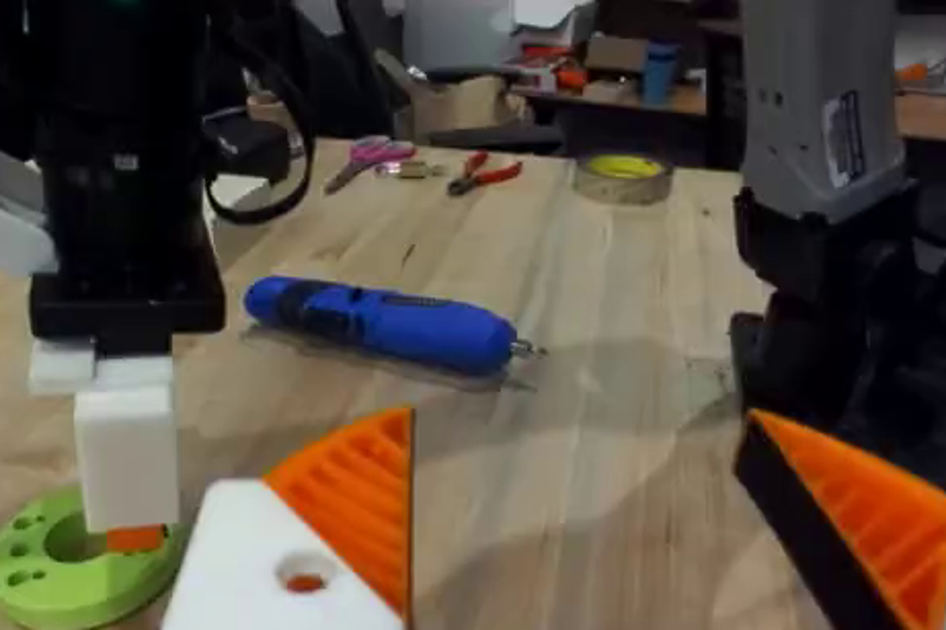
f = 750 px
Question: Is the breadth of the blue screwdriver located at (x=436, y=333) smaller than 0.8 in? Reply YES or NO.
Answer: NO

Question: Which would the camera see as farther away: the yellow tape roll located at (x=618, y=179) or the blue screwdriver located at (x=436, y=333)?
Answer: yellow tape roll

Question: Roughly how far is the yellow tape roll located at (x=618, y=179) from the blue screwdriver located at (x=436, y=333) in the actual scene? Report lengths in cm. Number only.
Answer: 40.2

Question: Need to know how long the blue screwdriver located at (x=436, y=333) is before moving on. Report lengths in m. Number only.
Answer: 0.219

